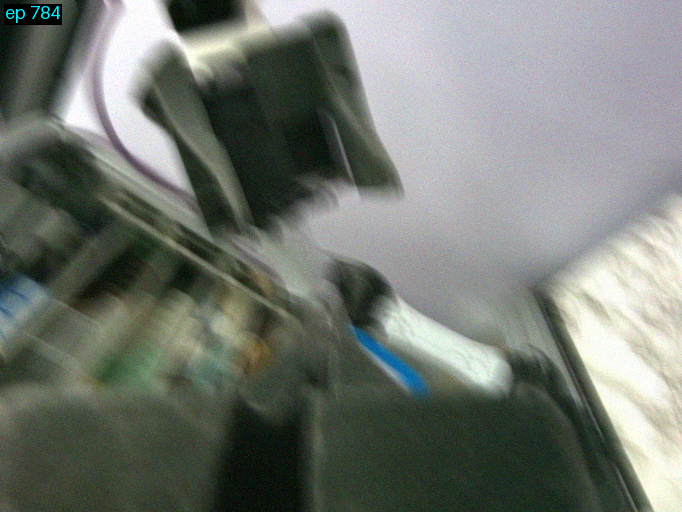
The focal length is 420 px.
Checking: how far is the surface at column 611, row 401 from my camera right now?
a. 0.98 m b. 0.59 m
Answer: b
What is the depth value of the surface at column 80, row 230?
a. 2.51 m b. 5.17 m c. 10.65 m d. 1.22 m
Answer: a
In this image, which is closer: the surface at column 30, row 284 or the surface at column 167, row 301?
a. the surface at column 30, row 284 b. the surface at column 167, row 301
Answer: a
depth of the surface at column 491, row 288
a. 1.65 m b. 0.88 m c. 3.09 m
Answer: b
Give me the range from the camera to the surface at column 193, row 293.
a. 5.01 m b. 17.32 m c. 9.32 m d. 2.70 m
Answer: d
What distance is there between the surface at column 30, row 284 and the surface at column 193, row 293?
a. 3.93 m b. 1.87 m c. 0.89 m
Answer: c
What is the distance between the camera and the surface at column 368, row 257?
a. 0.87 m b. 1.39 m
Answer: a
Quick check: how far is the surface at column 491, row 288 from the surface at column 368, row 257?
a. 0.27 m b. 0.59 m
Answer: a
